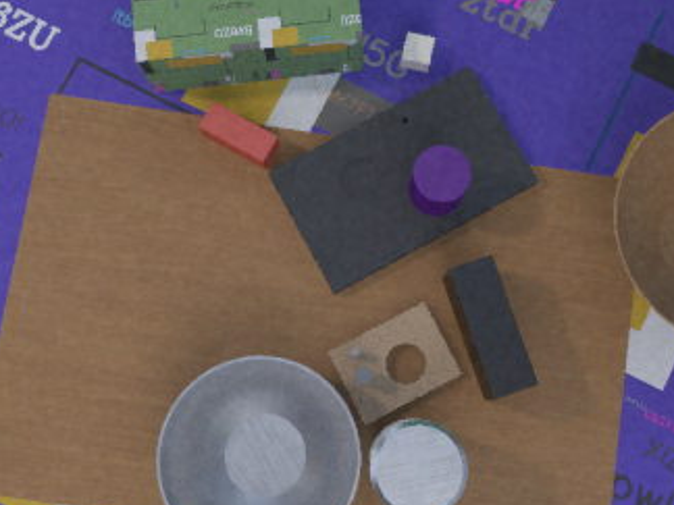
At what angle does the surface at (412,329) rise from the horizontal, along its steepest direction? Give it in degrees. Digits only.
0

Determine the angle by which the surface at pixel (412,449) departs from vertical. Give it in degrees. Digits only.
90

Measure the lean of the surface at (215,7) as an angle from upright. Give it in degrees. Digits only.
90

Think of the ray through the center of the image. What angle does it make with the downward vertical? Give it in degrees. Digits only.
8

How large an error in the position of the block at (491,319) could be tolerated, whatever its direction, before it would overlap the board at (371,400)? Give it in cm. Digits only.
1.1

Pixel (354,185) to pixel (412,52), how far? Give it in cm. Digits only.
13.0

